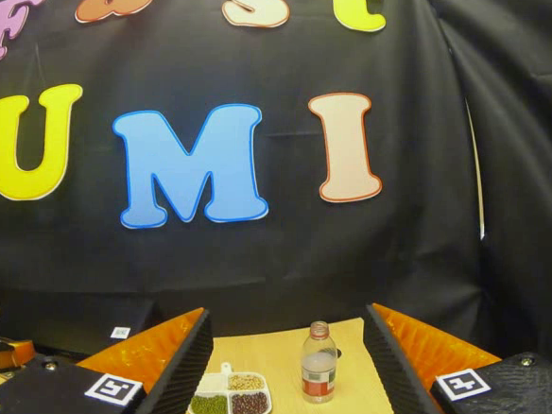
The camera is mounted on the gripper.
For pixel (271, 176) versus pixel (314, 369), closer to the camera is pixel (314, 369).
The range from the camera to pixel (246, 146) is 67.5 cm.
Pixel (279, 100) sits 68.0 cm from the camera.
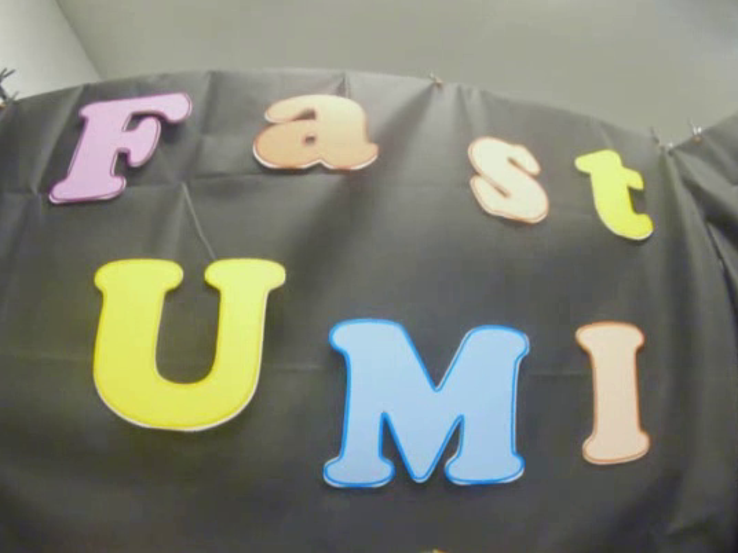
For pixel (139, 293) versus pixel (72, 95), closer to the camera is pixel (139, 293).
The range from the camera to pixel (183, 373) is 66.2 cm.
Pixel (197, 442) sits 61.8 cm from the camera.
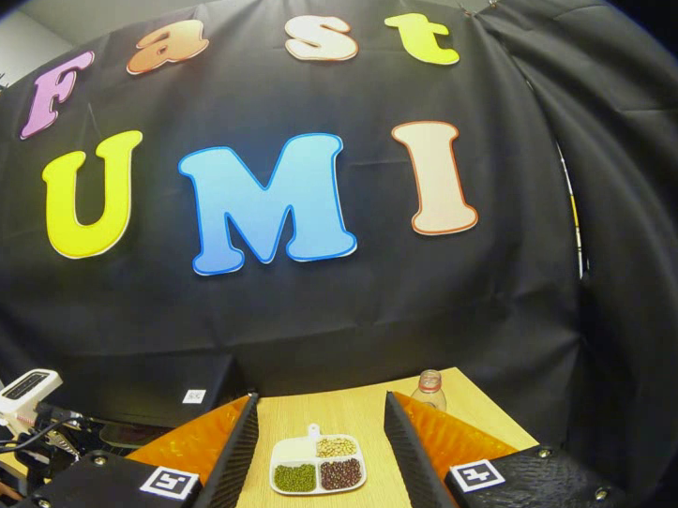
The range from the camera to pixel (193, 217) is 56.5 cm.
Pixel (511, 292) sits 67.0 cm from the camera.
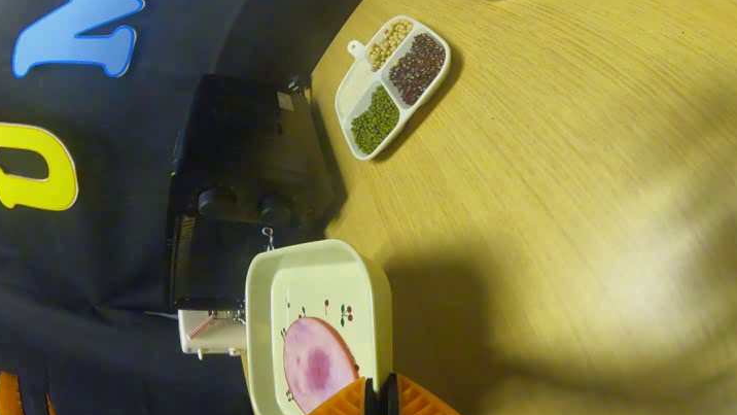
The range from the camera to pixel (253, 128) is 36.2 cm.
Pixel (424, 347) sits 24.0 cm from the camera.
